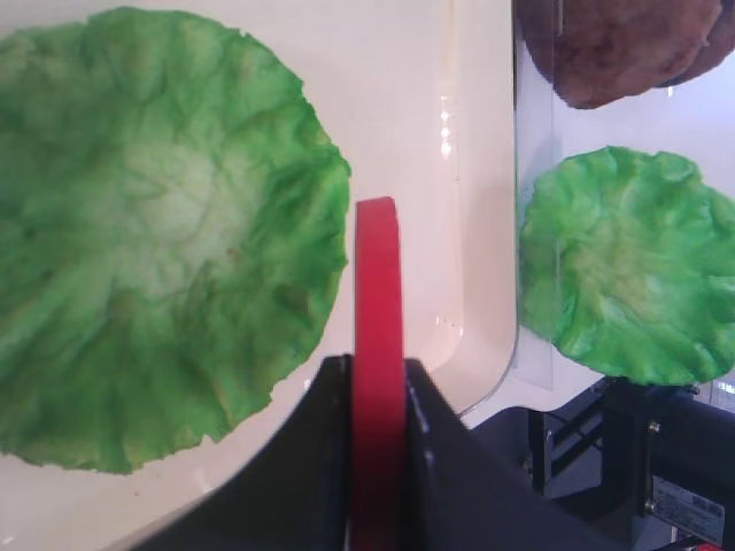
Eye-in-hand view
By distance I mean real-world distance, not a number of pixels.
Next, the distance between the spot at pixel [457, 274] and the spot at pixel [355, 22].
About 12.4cm
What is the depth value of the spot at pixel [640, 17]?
About 20.5cm
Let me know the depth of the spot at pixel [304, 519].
About 6.3cm
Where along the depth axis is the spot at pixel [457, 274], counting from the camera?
About 27.0cm
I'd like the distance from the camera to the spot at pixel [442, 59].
About 23.5cm
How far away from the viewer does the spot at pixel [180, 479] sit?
About 19.1cm
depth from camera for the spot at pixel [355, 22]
About 20.5cm
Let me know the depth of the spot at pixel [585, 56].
About 23.0cm
